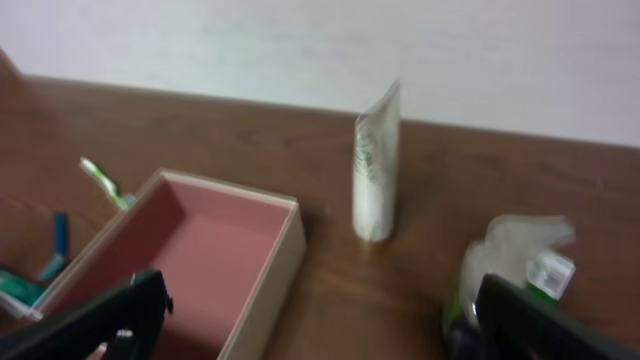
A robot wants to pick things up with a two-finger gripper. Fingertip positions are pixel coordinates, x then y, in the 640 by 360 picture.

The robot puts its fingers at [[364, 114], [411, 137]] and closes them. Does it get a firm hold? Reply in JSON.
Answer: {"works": true}

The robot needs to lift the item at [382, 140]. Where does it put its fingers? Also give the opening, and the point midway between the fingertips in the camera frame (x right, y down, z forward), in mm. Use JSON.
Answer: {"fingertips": [[330, 140], [417, 125]], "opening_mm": 81, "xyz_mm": [52, -41, 293]}

